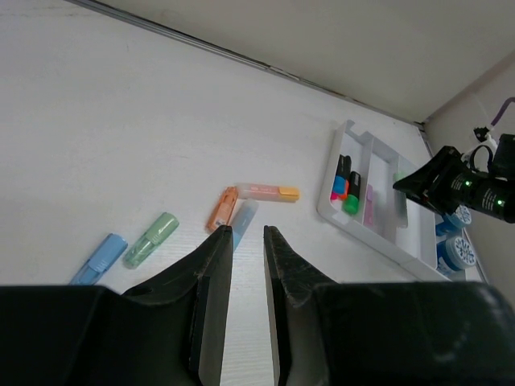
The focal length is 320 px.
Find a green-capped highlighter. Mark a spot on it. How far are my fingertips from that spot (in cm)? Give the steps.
Where the fingertips would meet: pixel (247, 231), depth ~ 14.9 cm
Green-capped highlighter: pixel (163, 227), depth ~ 41.0 cm
Forward = object depth - fingertip depth = 41.0 - 14.9 = 26.1 cm
Right of the fingertips ~ -11.9 cm
Down from the fingertips ~ 2.2 cm
Total distance = sqrt(forward**2 + right**2 + down**2) = sqrt(26.1**2 + (-11.9)**2 + 2.2**2) = 28.8 cm
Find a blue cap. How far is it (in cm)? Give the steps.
Position in the image: (113, 245)
Edge pixels: (91, 256), (107, 270)
Apparent size = sqrt((107 - 91)**2 + (270 - 256)**2) = 21 px
Real size ~ 2.3 cm
Depth = focal length * real size / apparent size = 320 * 2.3 / 21 = 35.0 cm
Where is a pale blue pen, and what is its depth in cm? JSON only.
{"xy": [242, 219], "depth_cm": 48.1}
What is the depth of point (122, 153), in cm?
44.4
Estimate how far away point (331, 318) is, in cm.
3.2
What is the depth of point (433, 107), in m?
0.92
